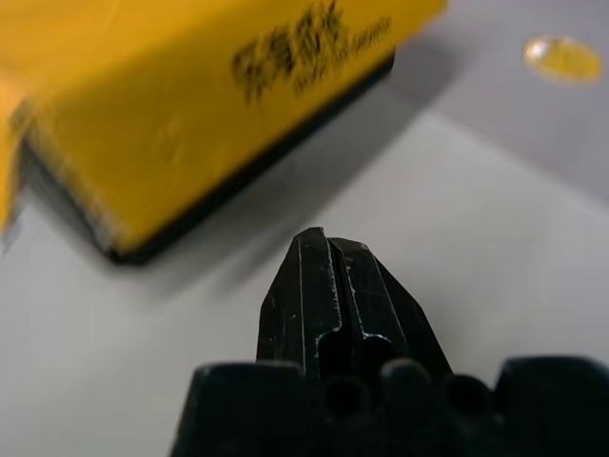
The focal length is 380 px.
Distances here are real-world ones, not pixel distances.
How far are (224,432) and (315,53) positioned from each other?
0.364 feet

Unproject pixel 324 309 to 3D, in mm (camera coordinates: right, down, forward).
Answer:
(4, 15, 67)

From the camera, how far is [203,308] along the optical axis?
0.126 metres

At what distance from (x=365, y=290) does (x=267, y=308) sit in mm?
19

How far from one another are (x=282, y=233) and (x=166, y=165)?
59 millimetres

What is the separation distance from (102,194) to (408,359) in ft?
0.239

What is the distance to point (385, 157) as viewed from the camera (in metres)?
0.169

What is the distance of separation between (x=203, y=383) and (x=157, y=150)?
59 millimetres

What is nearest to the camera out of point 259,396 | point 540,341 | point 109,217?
point 259,396

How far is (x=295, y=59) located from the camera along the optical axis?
0.115 metres

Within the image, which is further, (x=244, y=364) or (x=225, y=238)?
(x=225, y=238)

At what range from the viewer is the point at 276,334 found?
0.065 m

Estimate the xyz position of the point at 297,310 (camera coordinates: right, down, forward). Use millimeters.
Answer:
(-1, 15, 67)

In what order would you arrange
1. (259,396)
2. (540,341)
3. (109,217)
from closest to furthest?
(259,396) → (109,217) → (540,341)

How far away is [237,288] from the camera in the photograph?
0.131 m

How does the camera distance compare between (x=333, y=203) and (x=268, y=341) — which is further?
(x=333, y=203)

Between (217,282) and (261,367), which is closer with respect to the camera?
(261,367)

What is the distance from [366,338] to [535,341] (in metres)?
0.089

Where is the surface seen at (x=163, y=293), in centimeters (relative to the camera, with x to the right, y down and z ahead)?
(-4.7, 2.3, 12.9)

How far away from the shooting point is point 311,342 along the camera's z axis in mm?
61

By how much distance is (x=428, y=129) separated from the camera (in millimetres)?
181

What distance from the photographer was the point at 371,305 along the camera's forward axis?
0.226 feet

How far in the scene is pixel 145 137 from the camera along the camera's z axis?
88 millimetres
